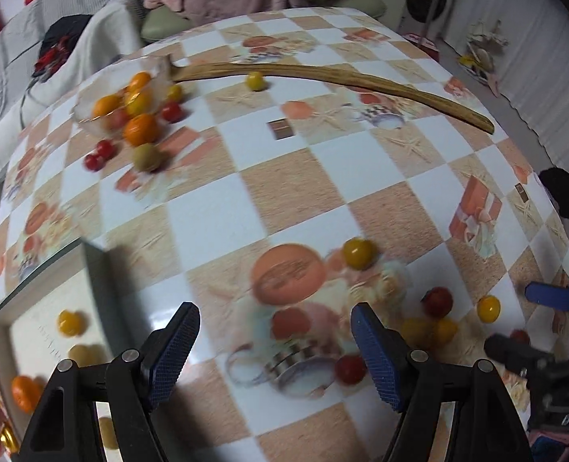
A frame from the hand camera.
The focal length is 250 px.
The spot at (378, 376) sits 7.4 centimetres from the camera.
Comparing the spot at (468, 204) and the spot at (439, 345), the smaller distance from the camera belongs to the spot at (439, 345).
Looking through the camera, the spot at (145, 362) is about 6.4 centimetres away.
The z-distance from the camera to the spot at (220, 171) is 19.9 centimetres.
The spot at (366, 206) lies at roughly 18.8 centimetres from the camera.
